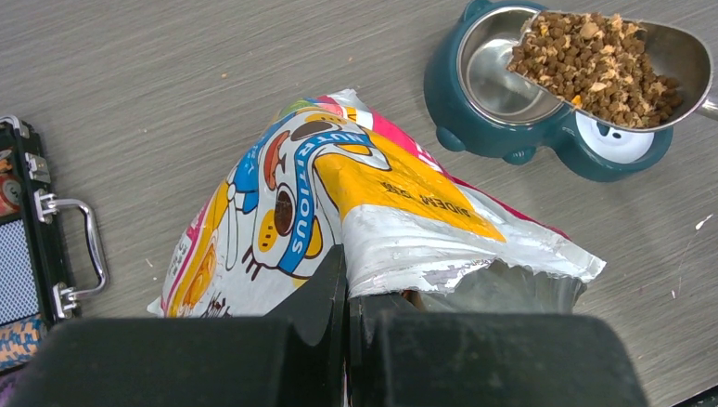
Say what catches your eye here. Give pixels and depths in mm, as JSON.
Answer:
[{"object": "scoop", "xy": [666, 47], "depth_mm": 303}]

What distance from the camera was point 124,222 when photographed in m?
0.416

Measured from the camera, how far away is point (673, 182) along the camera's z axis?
0.449 m

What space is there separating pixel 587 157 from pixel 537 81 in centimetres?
13.2

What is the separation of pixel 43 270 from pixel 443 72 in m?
0.431

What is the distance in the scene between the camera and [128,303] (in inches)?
15.79

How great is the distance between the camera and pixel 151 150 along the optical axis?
1.417 ft

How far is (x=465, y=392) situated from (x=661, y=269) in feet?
1.685

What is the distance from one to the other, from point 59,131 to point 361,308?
0.486m

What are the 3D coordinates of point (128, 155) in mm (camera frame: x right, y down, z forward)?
(-250, -52, 430)

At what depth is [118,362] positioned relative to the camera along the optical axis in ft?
0.103

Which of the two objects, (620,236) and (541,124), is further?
(620,236)

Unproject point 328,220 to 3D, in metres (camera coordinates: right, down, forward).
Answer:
(-0.012, 0.007, 0.153)

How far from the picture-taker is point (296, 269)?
162 millimetres

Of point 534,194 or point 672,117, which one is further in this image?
point 534,194

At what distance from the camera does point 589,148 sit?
1.369 feet

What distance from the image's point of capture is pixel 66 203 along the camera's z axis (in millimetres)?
397

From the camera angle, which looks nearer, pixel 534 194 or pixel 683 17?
pixel 534 194
